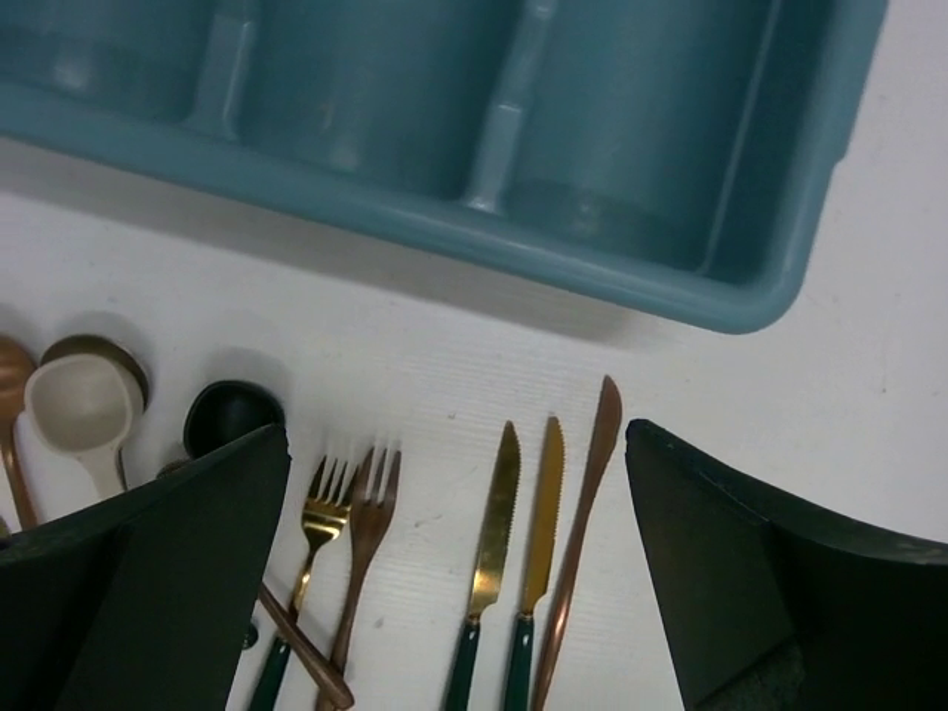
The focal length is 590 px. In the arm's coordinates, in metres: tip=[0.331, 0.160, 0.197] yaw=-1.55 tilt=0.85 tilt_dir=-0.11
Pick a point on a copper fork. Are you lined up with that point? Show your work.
Copper fork: at (374, 504)
Going straight down, the gripper lands at: (422, 386)
Offset right in the picture ~ -0.026 m
Offset up in the picture ~ -0.062 m
Picture right, in the arm's axes = (cos(yaw), sin(yaw)) = (cos(-1.55), sin(-1.55)) = (0.021, -1.000)
Picture up, in the arm's axes = (-sin(yaw), cos(yaw)) = (1.000, 0.021)
Move = offset right * picture right + offset up * picture up = -0.026 * (0.021, -1.000) + (-0.062) * (1.000, 0.021) = (-0.063, 0.025) m
Goal = tip + move = (0.331, 0.160) + (-0.063, 0.025) = (0.268, 0.185) m
Length of the move = sqrt((-0.063)**2 + 0.025**2) = 0.068 m
Lined up (within 0.02 m)? 0.068 >= 0.02, so no
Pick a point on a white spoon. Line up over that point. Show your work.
White spoon: at (83, 399)
Going straight down, the gripper lands at: (422, 386)
Offset right in the picture ~ -0.168 m
Offset up in the picture ~ -0.003 m
Picture right, in the arm's axes = (cos(yaw), sin(yaw)) = (cos(-1.55), sin(-1.55)) = (0.021, -1.000)
Picture up, in the arm's axes = (-sin(yaw), cos(yaw)) = (1.000, 0.021)
Move = offset right * picture right + offset up * picture up = -0.168 * (0.021, -1.000) + (-0.003) * (1.000, 0.021) = (-0.007, 0.168) m
Goal = tip + move = (0.331, 0.160) + (-0.007, 0.168) = (0.324, 0.328) m
Length of the move = sqrt((-0.007)**2 + 0.168**2) = 0.168 m
Lined up to begin with (within 0.02 m)? 0.168 >= 0.02, so no
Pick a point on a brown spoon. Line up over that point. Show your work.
Brown spoon: at (18, 366)
Going straight down, the gripper lands at: (422, 386)
Offset right in the picture ~ -0.192 m
Offset up in the picture ~ 0.015 m
Picture right, in the arm's axes = (cos(yaw), sin(yaw)) = (cos(-1.55), sin(-1.55)) = (0.021, -1.000)
Picture up, in the arm's axes = (-sin(yaw), cos(yaw)) = (1.000, 0.021)
Move = offset right * picture right + offset up * picture up = -0.192 * (0.021, -1.000) + 0.015 * (1.000, 0.021) = (0.011, 0.192) m
Goal = tip + move = (0.331, 0.160) + (0.011, 0.192) = (0.342, 0.352) m
Length of the move = sqrt(0.011**2 + 0.192**2) = 0.192 m
Lined up to begin with (within 0.02 m)? 0.192 >= 0.02, so no
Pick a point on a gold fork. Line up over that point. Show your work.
Gold fork: at (328, 504)
Going straight down, the gripper lands at: (422, 386)
Offset right in the picture ~ -0.051 m
Offset up in the picture ~ -0.062 m
Picture right, in the arm's axes = (cos(yaw), sin(yaw)) = (cos(-1.55), sin(-1.55)) = (0.021, -1.000)
Picture up, in the arm's axes = (-sin(yaw), cos(yaw)) = (1.000, 0.021)
Move = offset right * picture right + offset up * picture up = -0.051 * (0.021, -1.000) + (-0.062) * (1.000, 0.021) = (-0.063, 0.050) m
Goal = tip + move = (0.331, 0.160) + (-0.063, 0.050) = (0.268, 0.210) m
Length of the move = sqrt((-0.063)**2 + 0.050**2) = 0.080 m
Lined up to begin with (within 0.02 m)? 0.080 >= 0.02, so no
